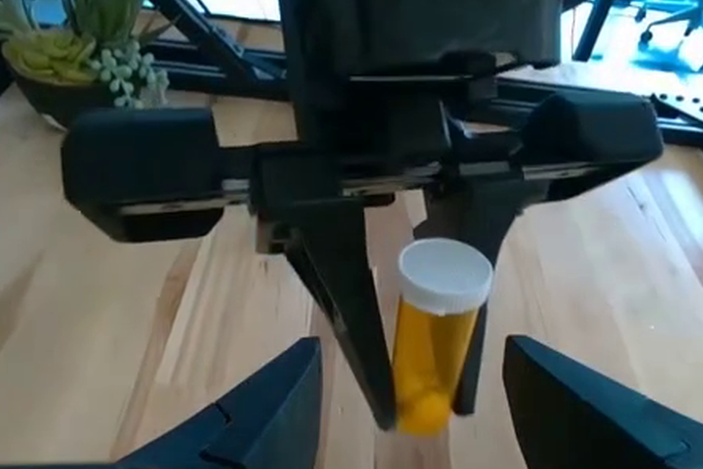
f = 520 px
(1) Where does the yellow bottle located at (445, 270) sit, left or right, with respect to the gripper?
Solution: right
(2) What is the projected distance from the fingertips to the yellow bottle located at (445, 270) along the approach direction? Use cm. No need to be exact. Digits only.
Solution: 4
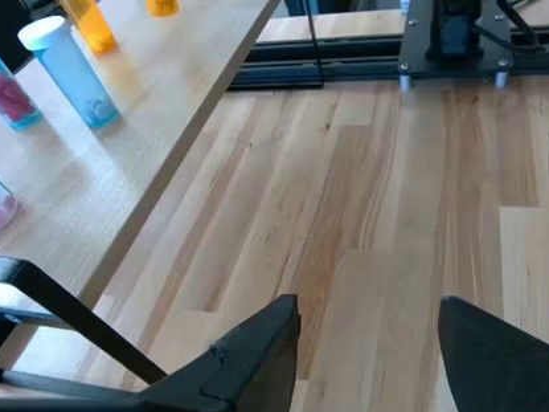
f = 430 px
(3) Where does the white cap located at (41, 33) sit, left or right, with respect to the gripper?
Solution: left
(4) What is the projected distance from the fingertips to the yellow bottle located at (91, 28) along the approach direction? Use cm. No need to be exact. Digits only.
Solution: 28
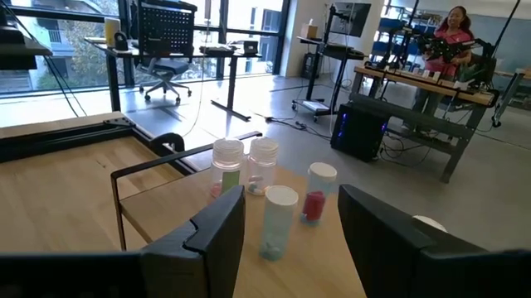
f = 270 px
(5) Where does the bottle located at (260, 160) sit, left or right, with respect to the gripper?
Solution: left
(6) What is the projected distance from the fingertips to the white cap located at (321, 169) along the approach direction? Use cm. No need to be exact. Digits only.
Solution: 14
